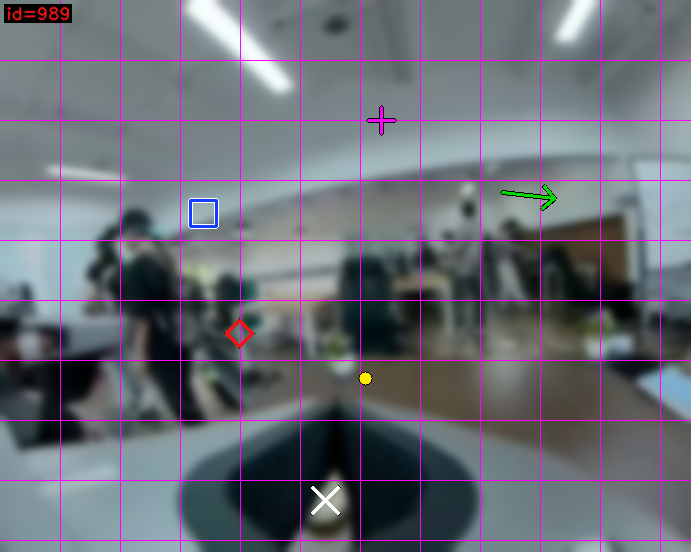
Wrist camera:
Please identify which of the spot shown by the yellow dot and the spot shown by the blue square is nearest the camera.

the spot shown by the yellow dot

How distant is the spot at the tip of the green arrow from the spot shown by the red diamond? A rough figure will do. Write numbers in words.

five hundred eighty-two centimetres

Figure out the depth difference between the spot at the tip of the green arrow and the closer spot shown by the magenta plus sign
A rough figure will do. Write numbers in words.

ninety-five centimetres

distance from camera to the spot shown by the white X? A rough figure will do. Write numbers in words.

twenty-nine centimetres

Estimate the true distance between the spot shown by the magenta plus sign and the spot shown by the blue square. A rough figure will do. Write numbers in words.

three hundred thirty-two centimetres

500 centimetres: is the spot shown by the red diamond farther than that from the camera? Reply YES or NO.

NO

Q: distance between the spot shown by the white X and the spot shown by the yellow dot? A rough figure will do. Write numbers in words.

forty-nine centimetres

